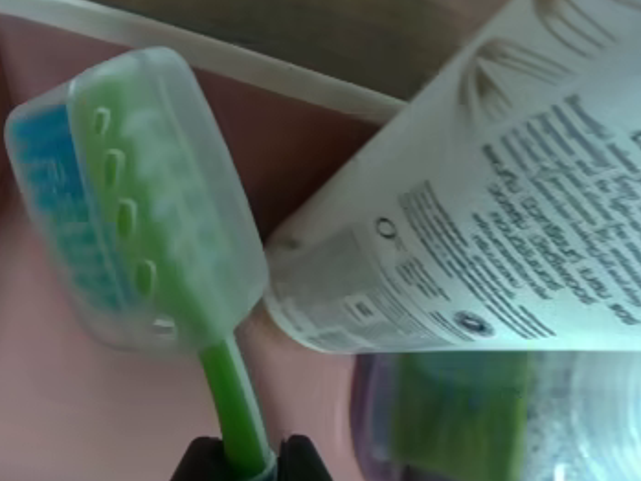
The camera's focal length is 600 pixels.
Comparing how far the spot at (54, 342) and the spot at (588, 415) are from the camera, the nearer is the spot at (588, 415).
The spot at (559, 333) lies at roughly 11.3 cm from the camera.
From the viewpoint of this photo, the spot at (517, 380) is 14.8 cm away.
